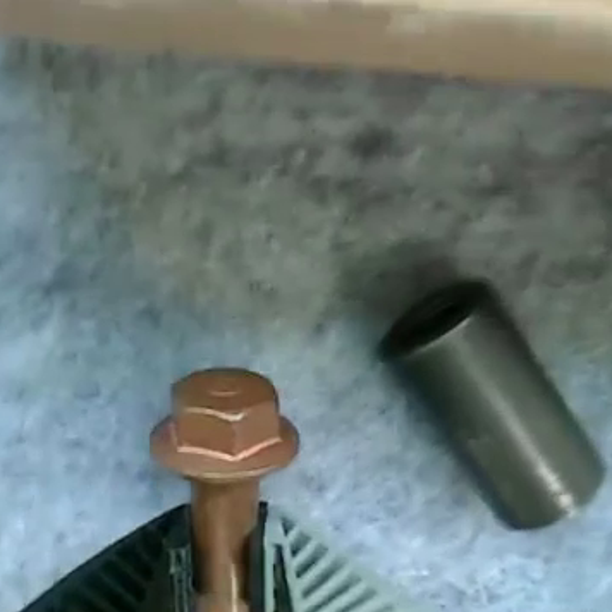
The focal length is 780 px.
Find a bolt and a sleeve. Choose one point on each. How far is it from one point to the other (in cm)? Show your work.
Bolt: at (224, 516), depth: about 11.0 cm
Sleeve: at (492, 406), depth: about 10.3 cm
Gap across the image: about 3.9 cm
Depth gap = 11.0 - 10.3 = 0.7 cm
Distance = sqrt(gap across the image^2 + depth gap^2) = sqrt(3.9^2 + 0.7^2) = 4.0 cm
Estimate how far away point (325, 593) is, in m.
0.10
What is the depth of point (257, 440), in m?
0.10
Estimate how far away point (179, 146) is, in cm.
10.2
